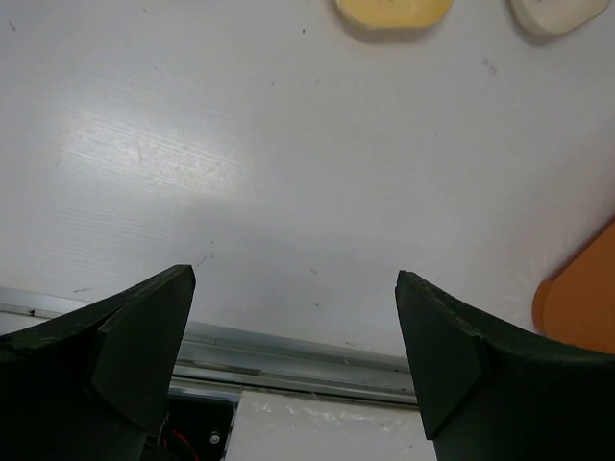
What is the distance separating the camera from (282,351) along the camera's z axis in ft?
1.44

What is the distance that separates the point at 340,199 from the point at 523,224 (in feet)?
0.86

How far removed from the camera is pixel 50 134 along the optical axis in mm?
357

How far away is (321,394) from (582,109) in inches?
20.34

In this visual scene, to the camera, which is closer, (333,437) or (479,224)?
(333,437)

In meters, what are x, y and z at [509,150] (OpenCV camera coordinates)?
(0.263, -0.109, 0.487)

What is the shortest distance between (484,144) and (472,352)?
0.46m

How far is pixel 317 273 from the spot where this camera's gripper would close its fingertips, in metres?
0.29

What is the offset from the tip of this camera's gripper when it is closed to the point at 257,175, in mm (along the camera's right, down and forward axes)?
(-49, -80, 260)

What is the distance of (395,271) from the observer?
18.18 inches

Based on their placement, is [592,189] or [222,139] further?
[592,189]

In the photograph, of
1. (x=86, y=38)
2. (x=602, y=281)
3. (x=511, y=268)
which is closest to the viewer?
(x=86, y=38)

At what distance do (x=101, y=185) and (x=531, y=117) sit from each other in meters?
0.52

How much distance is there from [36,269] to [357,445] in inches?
16.25

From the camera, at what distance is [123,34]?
0.36 metres

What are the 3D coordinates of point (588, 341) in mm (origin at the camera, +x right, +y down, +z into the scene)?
(327, 125, 435)

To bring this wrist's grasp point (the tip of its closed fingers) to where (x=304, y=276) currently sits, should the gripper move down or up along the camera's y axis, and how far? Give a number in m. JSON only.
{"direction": "down", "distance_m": 0.032}

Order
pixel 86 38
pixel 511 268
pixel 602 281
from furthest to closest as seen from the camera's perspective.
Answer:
pixel 511 268
pixel 602 281
pixel 86 38

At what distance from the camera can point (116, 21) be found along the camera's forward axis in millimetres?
361

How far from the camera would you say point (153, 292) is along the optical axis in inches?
4.45

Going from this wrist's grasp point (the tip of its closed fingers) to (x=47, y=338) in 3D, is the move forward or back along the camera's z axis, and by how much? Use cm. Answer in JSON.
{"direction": "back", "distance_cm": 7.4}

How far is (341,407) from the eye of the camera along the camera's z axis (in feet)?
1.50

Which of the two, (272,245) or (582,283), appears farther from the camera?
(582,283)

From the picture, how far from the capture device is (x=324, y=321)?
44.6 cm

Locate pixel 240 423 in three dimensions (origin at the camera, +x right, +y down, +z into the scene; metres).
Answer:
(-0.076, 0.214, 0.424)

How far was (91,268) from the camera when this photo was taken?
37.8 centimetres
